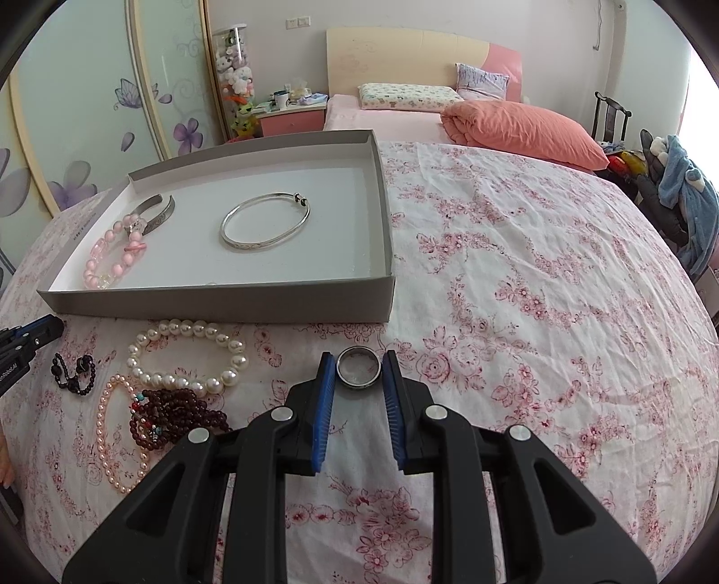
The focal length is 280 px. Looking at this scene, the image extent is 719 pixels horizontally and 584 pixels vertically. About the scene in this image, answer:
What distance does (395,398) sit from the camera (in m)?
0.091

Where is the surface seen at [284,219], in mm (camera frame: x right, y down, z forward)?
(-58, -56, 205)

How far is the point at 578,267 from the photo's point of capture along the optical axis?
171 mm

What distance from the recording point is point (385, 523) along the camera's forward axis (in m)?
0.083

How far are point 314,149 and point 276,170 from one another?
0.045m

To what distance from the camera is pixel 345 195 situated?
223mm

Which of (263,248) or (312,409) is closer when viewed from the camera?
(312,409)

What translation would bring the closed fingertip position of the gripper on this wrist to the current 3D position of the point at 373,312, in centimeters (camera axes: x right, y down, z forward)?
(0.6, -2.6, 0.7)

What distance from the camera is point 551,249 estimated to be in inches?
7.28

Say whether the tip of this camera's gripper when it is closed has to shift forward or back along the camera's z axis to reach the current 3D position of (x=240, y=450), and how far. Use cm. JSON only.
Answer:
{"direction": "back", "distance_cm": 6.5}

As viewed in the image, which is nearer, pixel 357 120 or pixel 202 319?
pixel 202 319

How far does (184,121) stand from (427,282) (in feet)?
6.348

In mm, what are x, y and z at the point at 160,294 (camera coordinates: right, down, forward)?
(-106, 1, 121)

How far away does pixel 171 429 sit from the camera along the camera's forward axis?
0.097 m

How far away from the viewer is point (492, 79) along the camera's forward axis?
1.403m

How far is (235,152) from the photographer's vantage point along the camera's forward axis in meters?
0.261

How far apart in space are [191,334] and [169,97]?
1799 millimetres

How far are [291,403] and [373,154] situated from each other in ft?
0.743

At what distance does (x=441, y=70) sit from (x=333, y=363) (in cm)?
222.0

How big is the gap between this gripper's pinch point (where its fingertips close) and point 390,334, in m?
0.025

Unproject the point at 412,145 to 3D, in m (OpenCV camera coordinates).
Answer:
(0.066, -0.181, 0.305)

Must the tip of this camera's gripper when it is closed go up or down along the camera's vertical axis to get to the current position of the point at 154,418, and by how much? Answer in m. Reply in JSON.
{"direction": "down", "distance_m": 0.028}

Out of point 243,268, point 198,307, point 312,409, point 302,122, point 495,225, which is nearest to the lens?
point 312,409

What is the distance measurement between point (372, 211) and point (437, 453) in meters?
0.174

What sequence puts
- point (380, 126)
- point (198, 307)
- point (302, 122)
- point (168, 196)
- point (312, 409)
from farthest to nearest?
1. point (302, 122)
2. point (380, 126)
3. point (168, 196)
4. point (198, 307)
5. point (312, 409)

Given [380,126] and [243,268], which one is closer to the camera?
[243,268]

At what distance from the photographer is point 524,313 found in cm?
14.7
